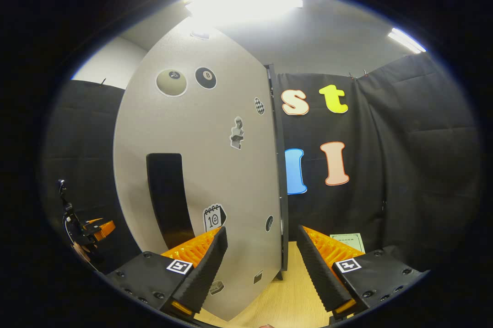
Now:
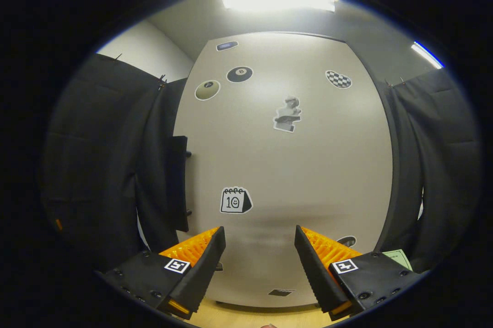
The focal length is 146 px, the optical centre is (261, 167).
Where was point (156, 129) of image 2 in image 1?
hidden
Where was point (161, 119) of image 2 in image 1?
hidden
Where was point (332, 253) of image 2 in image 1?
on the gripper
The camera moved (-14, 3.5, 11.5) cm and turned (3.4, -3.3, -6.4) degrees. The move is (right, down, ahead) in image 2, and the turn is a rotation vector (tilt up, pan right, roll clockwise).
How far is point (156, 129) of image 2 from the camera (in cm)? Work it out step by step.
In image 1: hidden, so can't triangulate
Depth by eye ≈ 64.1 cm
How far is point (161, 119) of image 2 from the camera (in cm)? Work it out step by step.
In image 1: hidden, so can't triangulate
Depth by eye ≈ 65.0 cm
